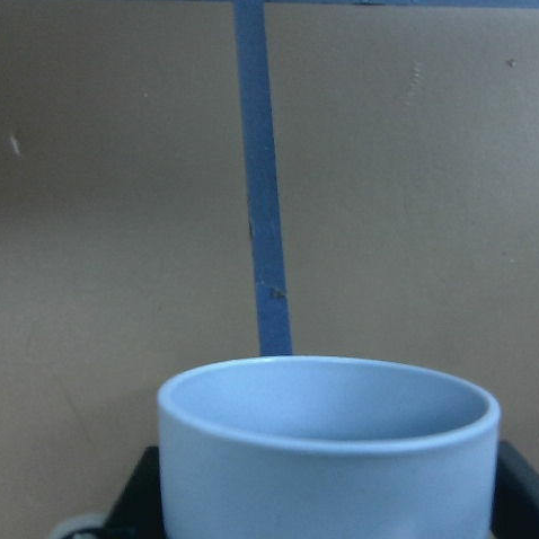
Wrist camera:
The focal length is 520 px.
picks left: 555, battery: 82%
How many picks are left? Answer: There are 555 picks left.
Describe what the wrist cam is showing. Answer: A pale blue, round, open-topped container fills the bottom of the frame, over a brownish surface marked with blue tape-like lines.
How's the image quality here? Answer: Dim and a bit soft.
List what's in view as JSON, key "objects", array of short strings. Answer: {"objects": ["pale blue open-topped container", "blue tape-like lines", "brownish surface", "dark gripper parts"]}
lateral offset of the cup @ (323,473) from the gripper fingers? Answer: left: 0.004 meters
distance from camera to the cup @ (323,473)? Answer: approx. 0.097 meters
